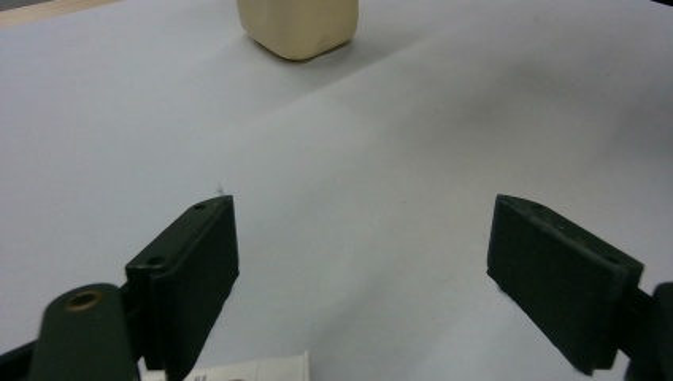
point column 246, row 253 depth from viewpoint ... 17.5 cm
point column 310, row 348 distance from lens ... 14.7 cm
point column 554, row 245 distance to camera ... 7.1 cm
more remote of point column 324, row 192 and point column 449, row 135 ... Point column 449, row 135
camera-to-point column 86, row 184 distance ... 19.7 cm
